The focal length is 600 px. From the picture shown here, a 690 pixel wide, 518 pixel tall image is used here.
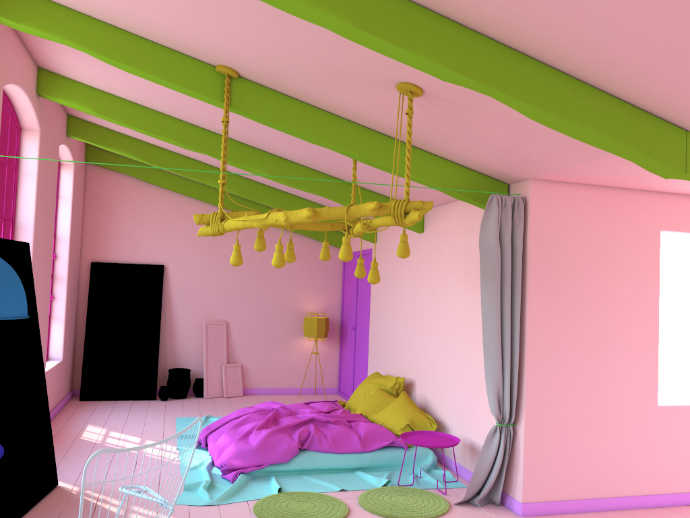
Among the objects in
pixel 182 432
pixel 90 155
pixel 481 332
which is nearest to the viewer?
pixel 182 432

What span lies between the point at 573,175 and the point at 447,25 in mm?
2382

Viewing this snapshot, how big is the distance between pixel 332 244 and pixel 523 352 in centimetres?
601

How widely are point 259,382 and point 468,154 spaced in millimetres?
6704

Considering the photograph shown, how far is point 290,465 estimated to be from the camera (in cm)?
603

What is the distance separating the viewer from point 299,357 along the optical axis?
10.8m

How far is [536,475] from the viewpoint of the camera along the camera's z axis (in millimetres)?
5196

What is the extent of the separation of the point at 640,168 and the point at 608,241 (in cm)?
95

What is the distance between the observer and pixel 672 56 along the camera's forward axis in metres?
2.98

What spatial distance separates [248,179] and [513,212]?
15.0ft

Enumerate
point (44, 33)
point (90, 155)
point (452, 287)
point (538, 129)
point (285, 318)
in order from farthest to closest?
point (285, 318) → point (90, 155) → point (452, 287) → point (44, 33) → point (538, 129)

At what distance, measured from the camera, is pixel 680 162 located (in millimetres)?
3619

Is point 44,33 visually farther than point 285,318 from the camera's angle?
No

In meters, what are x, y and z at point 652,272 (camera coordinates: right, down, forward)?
(2.88, 0.06, 5.60)

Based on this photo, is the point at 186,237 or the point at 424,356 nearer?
the point at 424,356

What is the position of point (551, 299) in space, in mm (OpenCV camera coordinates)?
(1830, 294, 5294)

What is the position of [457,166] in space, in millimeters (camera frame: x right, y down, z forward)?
(1029, -907, 5447)

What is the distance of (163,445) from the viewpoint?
6.97 metres

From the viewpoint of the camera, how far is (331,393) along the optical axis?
10885 mm

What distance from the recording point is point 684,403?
19.0 ft

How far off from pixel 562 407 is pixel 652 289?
4.72 ft

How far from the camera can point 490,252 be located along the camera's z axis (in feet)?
17.3

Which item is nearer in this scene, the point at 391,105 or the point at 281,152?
the point at 391,105
